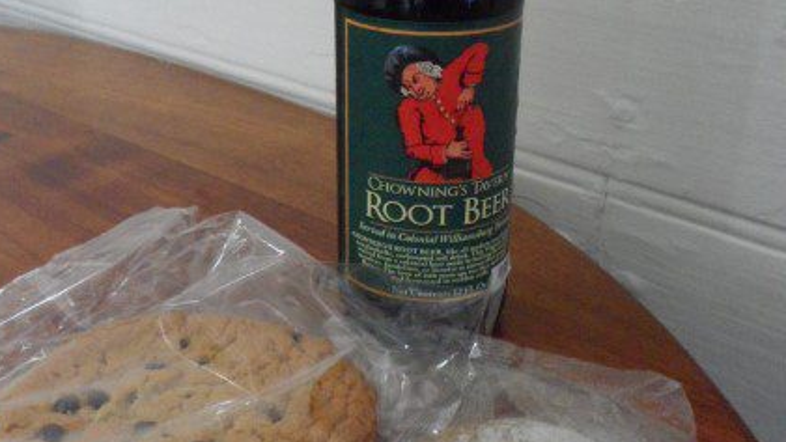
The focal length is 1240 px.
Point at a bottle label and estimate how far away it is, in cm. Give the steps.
Position in the image: (428, 153)
Endpoints: (421, 299), (432, 23)
Size in the image = √((432 − 421)² + (299 − 23)²) = 276 px
Real size ≈ 8.9 cm
Depth = focal length × real size ÷ size in the image = 1240 × 8.9 ÷ 276 = 40.0 cm
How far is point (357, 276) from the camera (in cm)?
41.9
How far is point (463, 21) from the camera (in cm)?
38.0
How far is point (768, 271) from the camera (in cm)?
51.5
